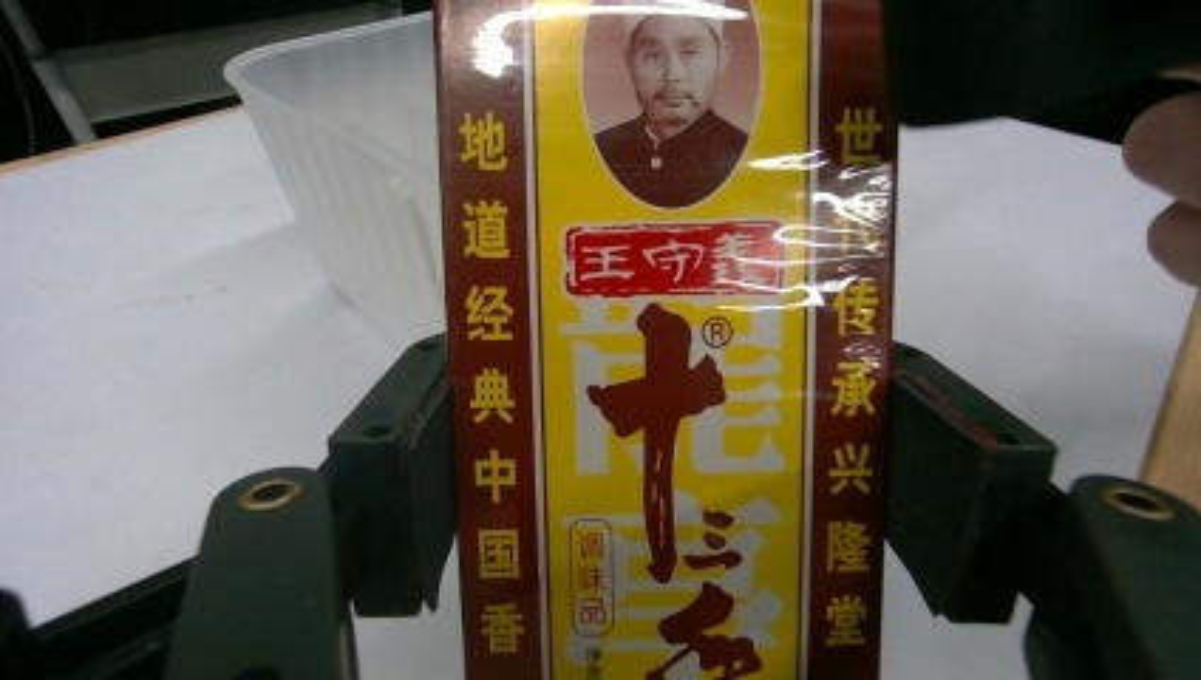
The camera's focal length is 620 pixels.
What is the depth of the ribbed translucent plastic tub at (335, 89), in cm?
23.7
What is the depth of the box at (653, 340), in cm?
7.5
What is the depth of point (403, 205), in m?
0.159
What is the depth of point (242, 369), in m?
0.233
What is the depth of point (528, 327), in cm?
7.4
